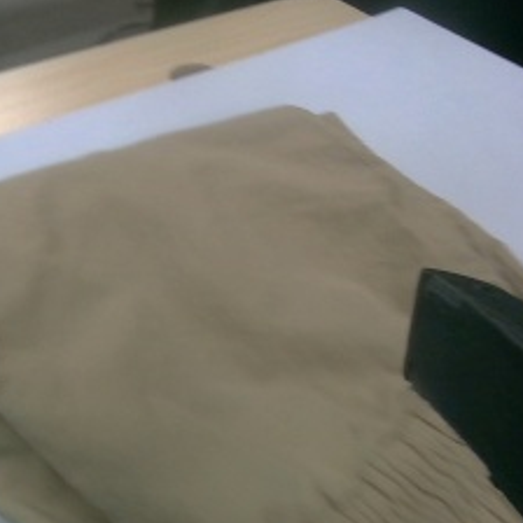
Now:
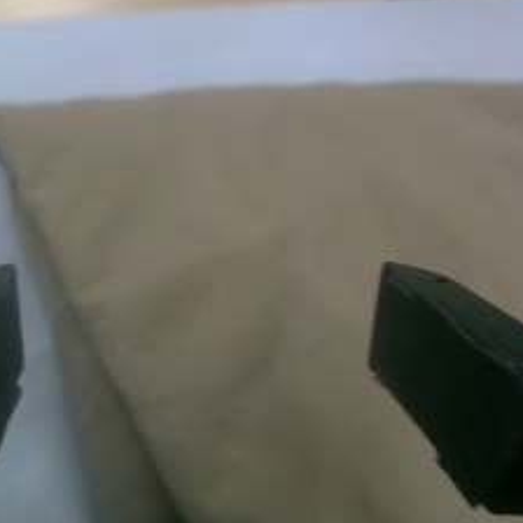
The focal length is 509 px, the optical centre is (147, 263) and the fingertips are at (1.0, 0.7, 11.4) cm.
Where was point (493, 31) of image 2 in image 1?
[230, 93]
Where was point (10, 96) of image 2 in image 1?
out of view
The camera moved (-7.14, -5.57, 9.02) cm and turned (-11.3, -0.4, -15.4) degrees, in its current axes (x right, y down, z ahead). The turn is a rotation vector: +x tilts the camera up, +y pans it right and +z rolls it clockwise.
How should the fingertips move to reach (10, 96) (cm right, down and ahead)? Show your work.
In image 1: out of view, so can't triangulate
Depth by eye ≈ 16.5 cm
Right of the camera = (x - centre x) · depth / focal length = (10 - 147) · 16.5 / 509 = -4.4 cm
Down from the camera = (y - centre y) · depth / focal length = (96 - 263) · 16.5 / 509 = -5.4 cm
Offset = (right, down, depth) - fingertips = (-4.4, -5.4, 16.5) - (1.0, 0.7, 11.4) = (-5.4, -6.1, 5.1) cm
Between the fingers? no
